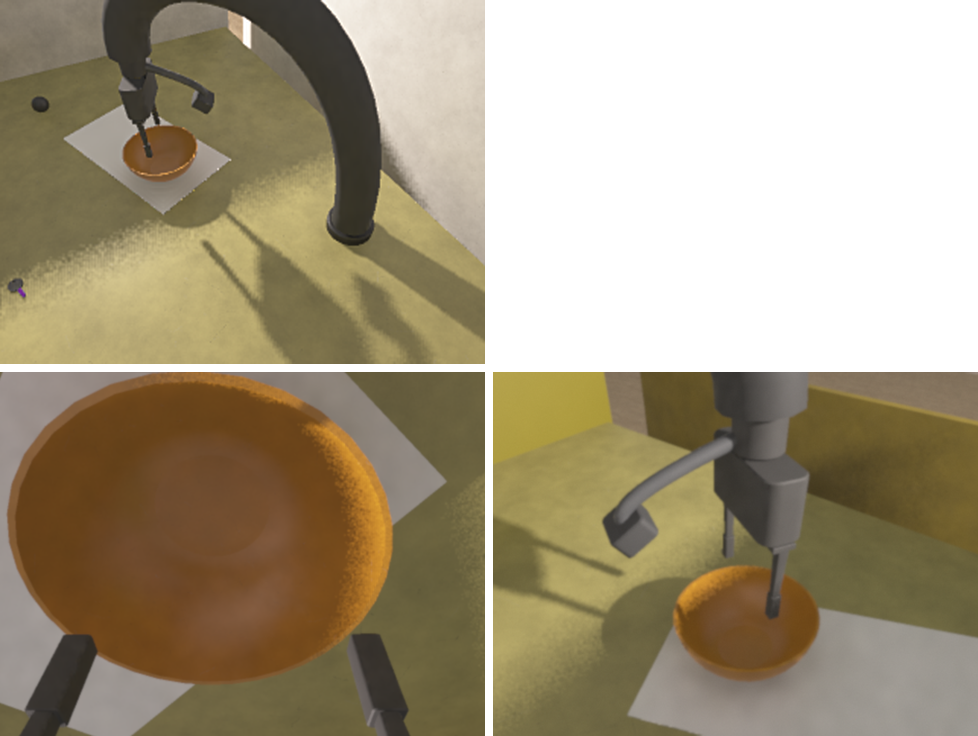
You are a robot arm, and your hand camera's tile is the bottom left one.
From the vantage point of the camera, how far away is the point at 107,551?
19.9 cm

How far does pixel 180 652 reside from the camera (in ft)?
0.694

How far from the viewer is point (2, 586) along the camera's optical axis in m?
0.242

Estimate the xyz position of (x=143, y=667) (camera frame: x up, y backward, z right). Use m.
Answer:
(-0.063, -0.198, -0.054)

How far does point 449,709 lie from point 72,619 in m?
0.337

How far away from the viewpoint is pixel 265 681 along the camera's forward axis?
30.8 cm

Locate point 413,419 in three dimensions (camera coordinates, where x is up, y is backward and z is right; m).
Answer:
(0.069, -0.181, 0.087)

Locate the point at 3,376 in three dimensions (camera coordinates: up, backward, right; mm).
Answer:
(83, -167, -112)

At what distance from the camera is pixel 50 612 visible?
6.73 inches

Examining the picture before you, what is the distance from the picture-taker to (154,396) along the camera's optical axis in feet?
0.447

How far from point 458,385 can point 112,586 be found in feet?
0.678

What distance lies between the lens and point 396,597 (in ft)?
0.829

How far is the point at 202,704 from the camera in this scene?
12.89 inches

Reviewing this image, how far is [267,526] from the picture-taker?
0.211m
